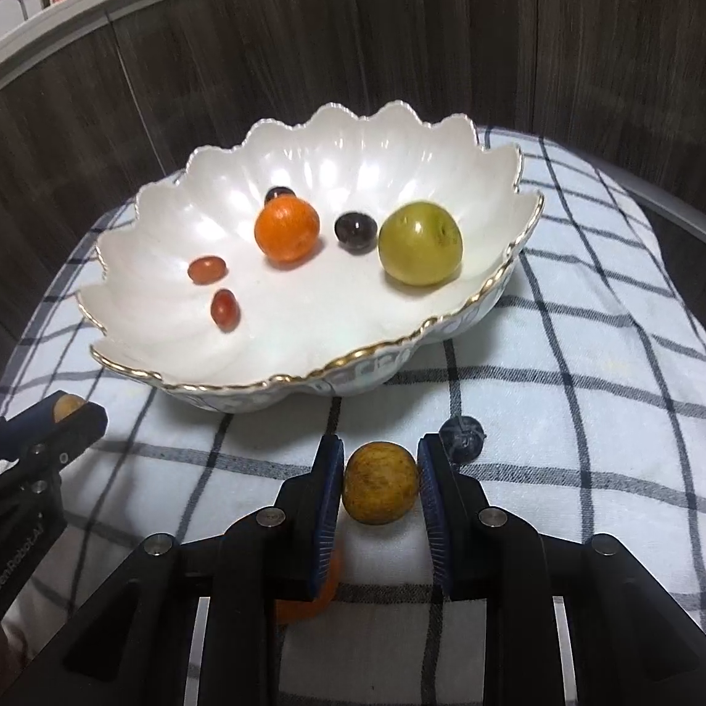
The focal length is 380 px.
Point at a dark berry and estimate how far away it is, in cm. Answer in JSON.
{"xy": [355, 228], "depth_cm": 23.8}
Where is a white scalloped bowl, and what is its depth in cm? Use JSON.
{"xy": [328, 325], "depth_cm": 21.5}
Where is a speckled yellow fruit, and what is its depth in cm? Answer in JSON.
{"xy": [382, 473], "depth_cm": 10.7}
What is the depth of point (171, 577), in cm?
5.4
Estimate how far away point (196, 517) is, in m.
0.155
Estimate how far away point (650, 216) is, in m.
0.407
